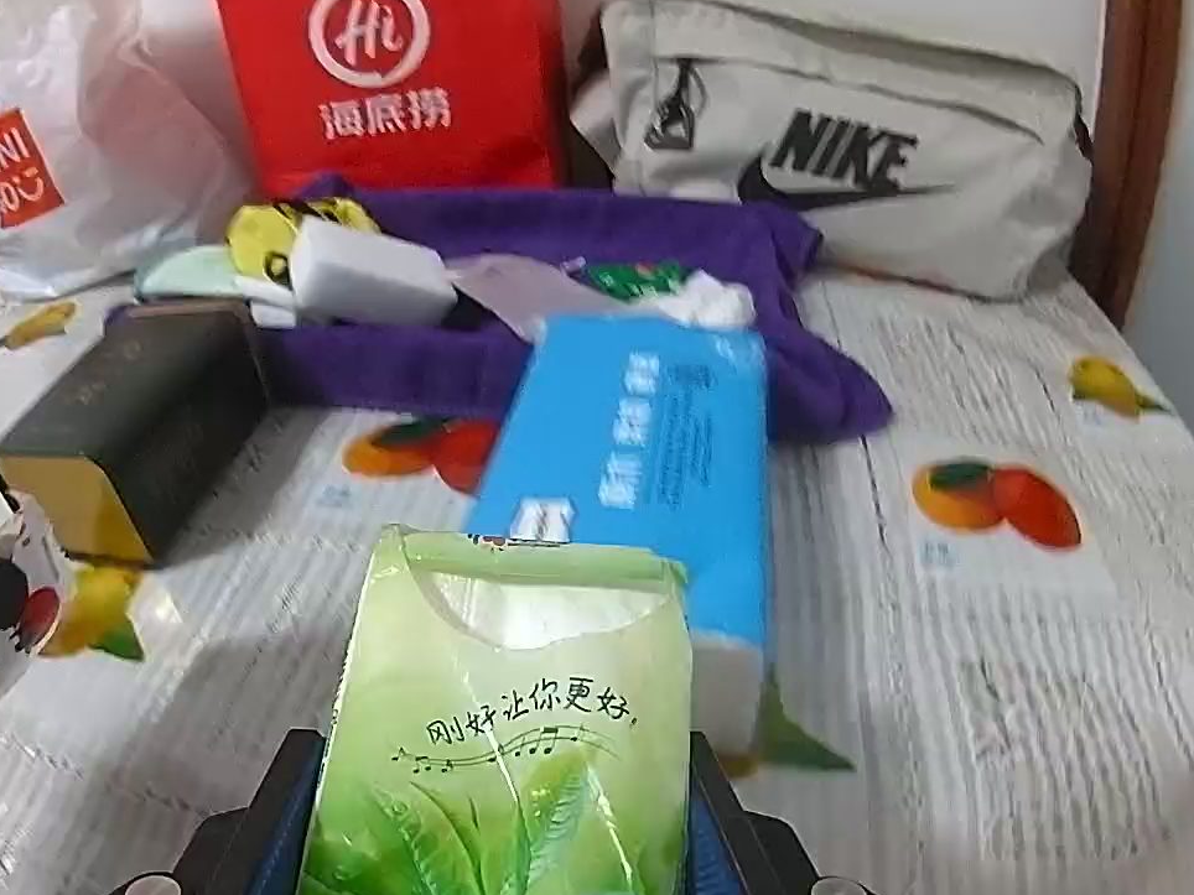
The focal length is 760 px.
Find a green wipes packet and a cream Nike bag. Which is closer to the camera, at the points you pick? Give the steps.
Green wipes packet: at (497, 832), depth ~ 9.5 cm
Cream Nike bag: at (930, 161), depth ~ 37.0 cm
Compare the depths: 9.5 < 37.0
Closer to the camera: green wipes packet
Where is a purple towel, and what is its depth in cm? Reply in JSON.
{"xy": [821, 395], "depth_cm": 30.0}
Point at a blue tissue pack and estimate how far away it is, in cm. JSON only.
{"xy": [636, 435], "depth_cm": 23.0}
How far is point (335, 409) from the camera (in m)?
0.364
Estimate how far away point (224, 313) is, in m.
0.323
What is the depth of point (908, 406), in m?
0.324
